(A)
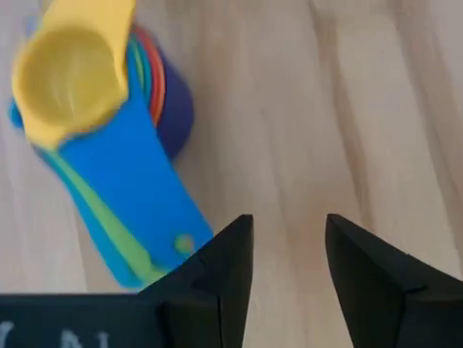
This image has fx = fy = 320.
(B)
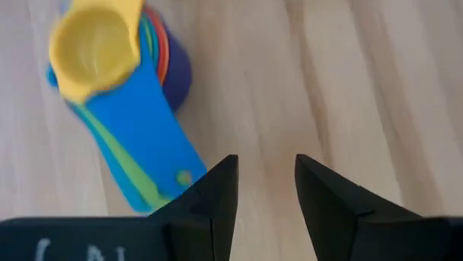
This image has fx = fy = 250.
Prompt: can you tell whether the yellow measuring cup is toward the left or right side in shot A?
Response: Left

